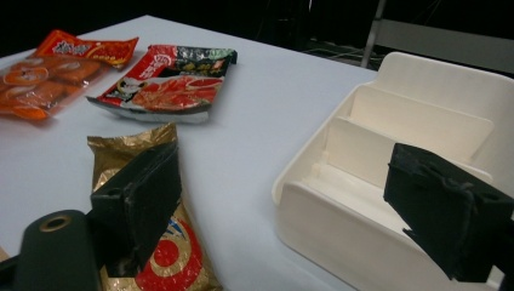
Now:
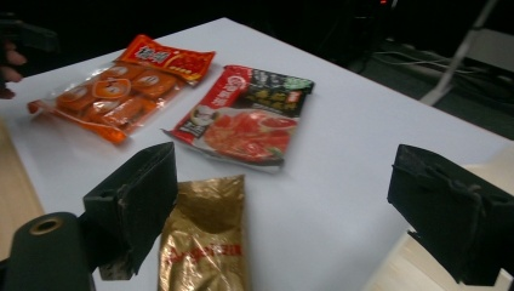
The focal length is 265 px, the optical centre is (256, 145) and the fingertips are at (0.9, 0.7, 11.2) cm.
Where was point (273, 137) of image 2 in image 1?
[200, 91]
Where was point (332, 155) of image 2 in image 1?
[258, 104]
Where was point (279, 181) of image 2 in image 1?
[209, 129]
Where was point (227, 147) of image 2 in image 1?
[156, 103]
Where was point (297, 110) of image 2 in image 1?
[222, 73]
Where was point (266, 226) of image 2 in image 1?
[201, 164]
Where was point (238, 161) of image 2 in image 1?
[168, 114]
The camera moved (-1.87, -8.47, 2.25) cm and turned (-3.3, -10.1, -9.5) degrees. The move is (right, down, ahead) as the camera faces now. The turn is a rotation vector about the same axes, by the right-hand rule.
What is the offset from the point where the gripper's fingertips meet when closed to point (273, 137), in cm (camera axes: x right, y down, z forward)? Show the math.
Match in image 1: (200, 91)
Lens distortion: small
With the camera's turn undone = (200, 91) rotated by (3.3, 10.1, 9.5) degrees = (258, 71)
Disparity in y = 71 - 137 = -66 px
Pixels from centre = 71 - 145 = -74 px
Depth = (focal length * move down - pixels from centre * move ahead) / disparity = (265 * (-8.47) - (-74) * 2.25) / (-66) = (-2244.55 - (-166.5)) / (-66) = -2078.05 / (-66) = 31.5 cm
Right of the camera = (x - centre x) * depth / focal length = (273 - 256) * 31.5 / 265 = 2.0 cm
Down from the camera = (y - centre y) * depth / focal length = (137 - 145) * 31.5 / 265 = -1.0 cm
From the fingertips = (right, down, depth) - fingertips = (2.0, -1.0, 31.5) - (0.9, 0.7, 11.2) = (1.1, -1.7, 20.3) cm
Would closing now pinch that exact spot? no
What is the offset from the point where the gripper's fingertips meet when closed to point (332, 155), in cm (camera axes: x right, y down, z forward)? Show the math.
Match in image 1: (258, 104)
Lens distortion: small
With the camera's turn undone = (258, 104) rotated by (3.3, 10.1, 9.5) degrees = (314, 92)
Disparity in y = 92 - 155 = -63 px
Pixels from centre = 92 - 145 = -53 px
Depth = (focal length * move down - pixels from centre * move ahead) / disparity = (265 * (-8.47) - (-53) * 2.25) / (-63) = (-2244.55 - (-119.25)) / (-63) = -2125.3 / (-63) = 33.7 cm
Right of the camera ≈ 9.8 cm
Down from the camera ≈ 1.4 cm
From the fingertips = (right, down, depth) - fingertips = (9.8, 1.4, 33.7) - (0.9, 0.7, 11.2) = (8.9, 0.7, 22.5) cm
Would closing now pinch that exact spot? no
